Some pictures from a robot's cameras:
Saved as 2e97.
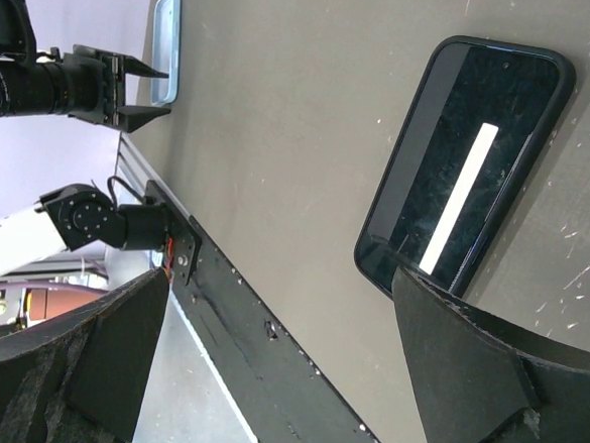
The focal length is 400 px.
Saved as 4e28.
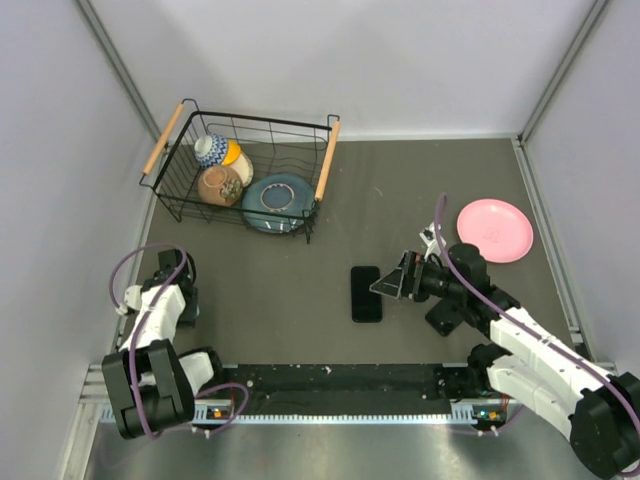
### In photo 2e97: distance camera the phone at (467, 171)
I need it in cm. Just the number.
20.6

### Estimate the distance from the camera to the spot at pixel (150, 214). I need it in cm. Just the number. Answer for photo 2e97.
51.6

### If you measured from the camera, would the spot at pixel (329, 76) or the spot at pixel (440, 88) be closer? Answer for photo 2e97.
spot at pixel (440, 88)

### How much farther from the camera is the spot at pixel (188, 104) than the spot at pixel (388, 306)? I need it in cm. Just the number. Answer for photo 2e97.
25.2

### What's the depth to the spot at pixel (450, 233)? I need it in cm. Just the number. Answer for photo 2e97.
21.3

